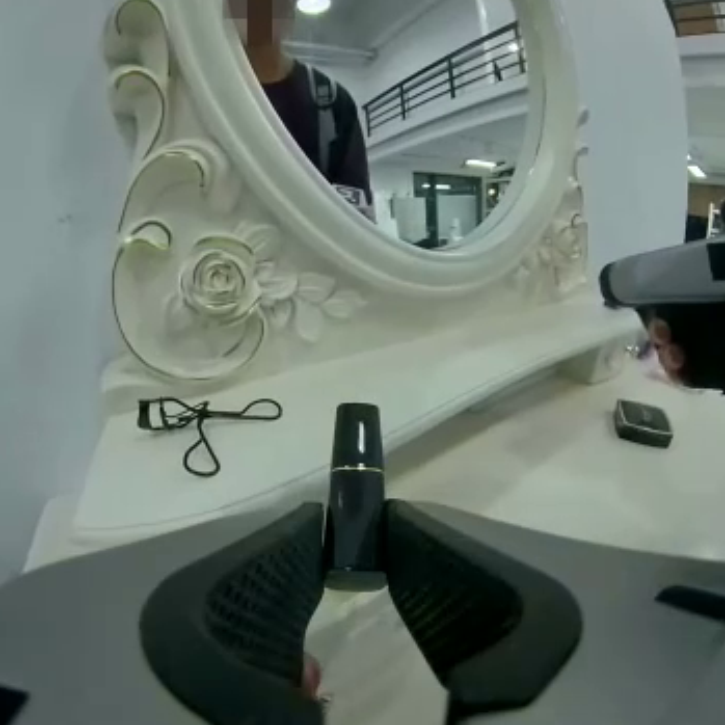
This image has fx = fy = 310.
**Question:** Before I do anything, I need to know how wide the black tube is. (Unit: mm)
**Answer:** 19 mm

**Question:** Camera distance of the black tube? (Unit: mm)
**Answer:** 108 mm

